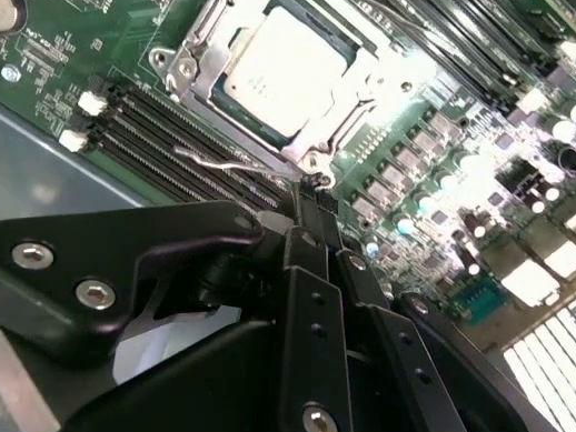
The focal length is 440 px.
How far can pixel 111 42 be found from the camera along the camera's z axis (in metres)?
0.19

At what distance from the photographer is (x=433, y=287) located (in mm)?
245

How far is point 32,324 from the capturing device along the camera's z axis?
2.60 inches

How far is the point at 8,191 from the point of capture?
0.20 metres

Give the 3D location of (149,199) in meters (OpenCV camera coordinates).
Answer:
(-0.071, -0.008, 0.223)

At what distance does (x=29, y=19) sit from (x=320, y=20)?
0.410 ft

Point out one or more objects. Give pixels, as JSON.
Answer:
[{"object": "thin wire lever", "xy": [219, 166]}]

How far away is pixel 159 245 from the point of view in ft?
0.30

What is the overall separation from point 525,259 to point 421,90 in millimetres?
91

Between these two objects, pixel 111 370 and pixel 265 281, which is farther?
pixel 265 281

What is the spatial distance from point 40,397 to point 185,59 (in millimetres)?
157

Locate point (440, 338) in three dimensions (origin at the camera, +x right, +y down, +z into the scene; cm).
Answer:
(3.8, 3.1, 11.0)

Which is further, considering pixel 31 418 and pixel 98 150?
pixel 98 150

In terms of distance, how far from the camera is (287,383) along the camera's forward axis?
0.07m

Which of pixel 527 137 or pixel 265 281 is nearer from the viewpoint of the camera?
pixel 265 281

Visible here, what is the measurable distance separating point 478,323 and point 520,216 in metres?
0.06

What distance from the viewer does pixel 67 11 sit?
18.7cm

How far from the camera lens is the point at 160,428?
0.06 m
